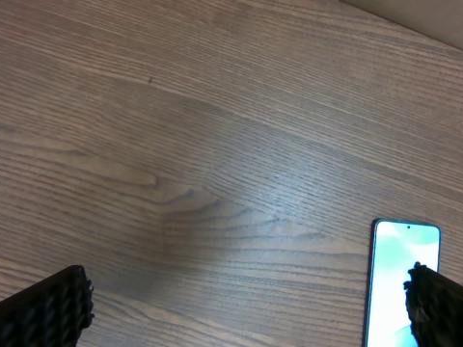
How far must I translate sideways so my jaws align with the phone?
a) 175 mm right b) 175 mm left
a)
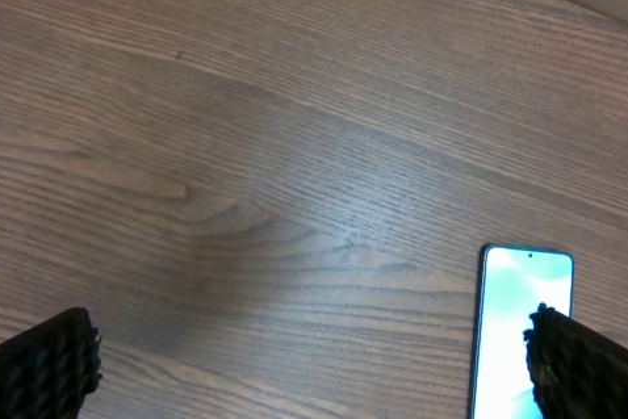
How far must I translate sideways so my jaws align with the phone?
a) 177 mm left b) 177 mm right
b)
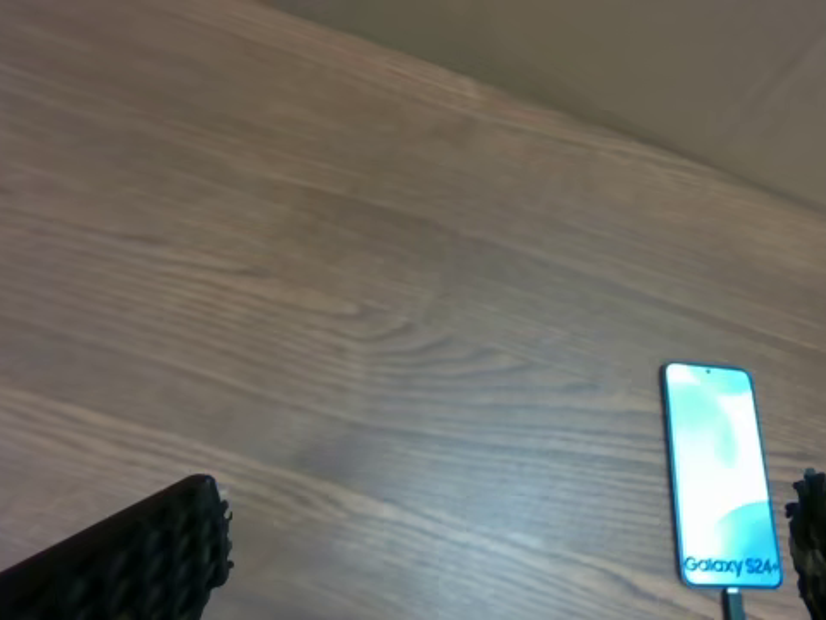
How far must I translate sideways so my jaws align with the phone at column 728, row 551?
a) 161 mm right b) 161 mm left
a)
